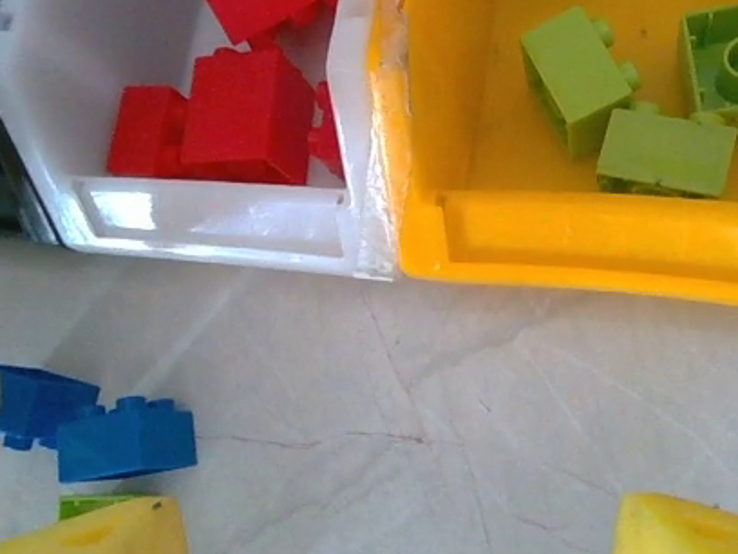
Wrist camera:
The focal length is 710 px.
1. quick one: in the image, would the blue brick at (138, 439) go down or up to get to the white plastic bin at (102, 9)?
A. up
B. down
A.
2. Should the white plastic bin at (102, 9) be moved right or left so that it lands in the horizontal middle of the photo?
A. left
B. right
B.
3. Is the blue brick at (138, 439) narrow enough to go between the gripper's fingers at their full opening of 1 cm?
A. Yes
B. No
B.
4. Which way sideways should the blue brick at (138, 439) move so that it sits halfway across the photo horizontally?
A. right
B. left
A.
